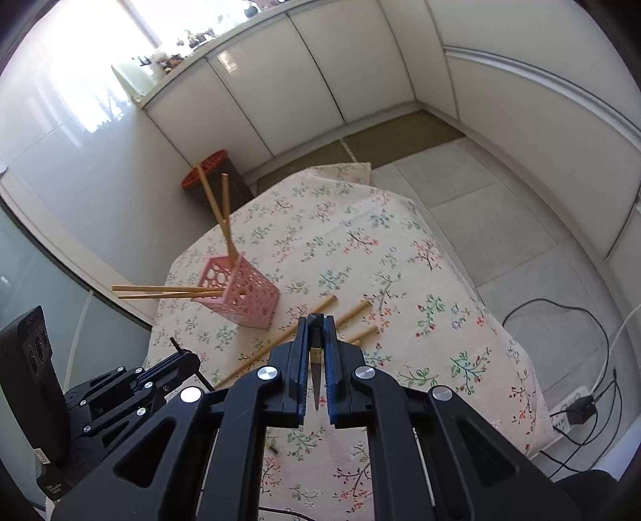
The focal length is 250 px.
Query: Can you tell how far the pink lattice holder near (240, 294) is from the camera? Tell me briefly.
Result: Roughly 31.9 centimeters.
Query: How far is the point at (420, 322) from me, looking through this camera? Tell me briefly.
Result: It's roughly 26.3 centimeters from the lens.
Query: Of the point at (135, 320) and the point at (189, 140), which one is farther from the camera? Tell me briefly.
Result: It would be the point at (189, 140).
